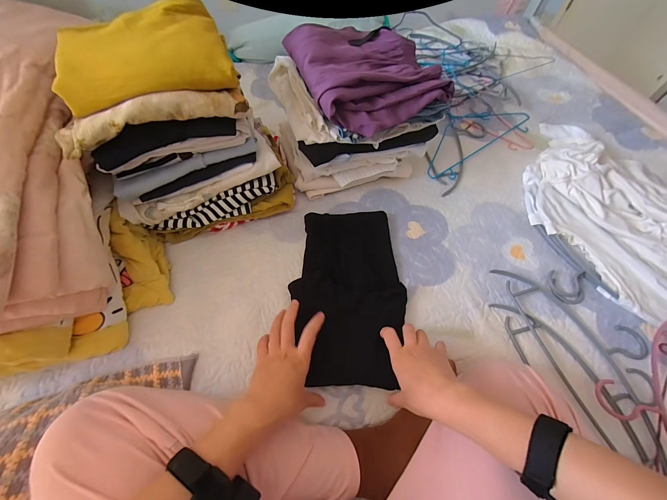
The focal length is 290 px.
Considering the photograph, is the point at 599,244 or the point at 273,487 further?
the point at 599,244

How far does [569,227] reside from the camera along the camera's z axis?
2.008 feet

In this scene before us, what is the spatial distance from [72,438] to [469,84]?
3.522ft

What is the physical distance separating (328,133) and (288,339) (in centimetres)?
36.1

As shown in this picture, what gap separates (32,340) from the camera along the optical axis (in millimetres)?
383

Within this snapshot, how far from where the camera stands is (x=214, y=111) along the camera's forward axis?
1.363 feet

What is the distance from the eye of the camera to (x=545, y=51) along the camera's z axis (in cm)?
94.5

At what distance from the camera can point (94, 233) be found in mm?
417

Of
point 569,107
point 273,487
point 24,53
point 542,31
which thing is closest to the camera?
point 273,487

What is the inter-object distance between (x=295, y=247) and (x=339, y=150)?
0.202 metres

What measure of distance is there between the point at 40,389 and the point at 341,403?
0.438 meters

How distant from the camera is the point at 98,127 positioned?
1.238ft

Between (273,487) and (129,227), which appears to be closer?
(273,487)

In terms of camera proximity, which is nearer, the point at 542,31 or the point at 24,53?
the point at 24,53

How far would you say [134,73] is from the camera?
0.374 metres

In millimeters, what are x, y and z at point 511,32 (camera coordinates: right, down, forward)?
(572, -702, 931)

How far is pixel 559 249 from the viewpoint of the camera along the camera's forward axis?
1.930 feet

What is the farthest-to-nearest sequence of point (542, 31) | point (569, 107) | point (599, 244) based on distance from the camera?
point (542, 31) → point (569, 107) → point (599, 244)

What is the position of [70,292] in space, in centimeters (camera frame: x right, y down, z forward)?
(-34.9, 5.6, 38.3)

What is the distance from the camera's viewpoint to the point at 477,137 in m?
0.746

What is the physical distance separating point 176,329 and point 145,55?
0.400m

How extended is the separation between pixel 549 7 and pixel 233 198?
2427 millimetres

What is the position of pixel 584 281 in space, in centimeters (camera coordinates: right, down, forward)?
(48.1, 6.0, 55.5)
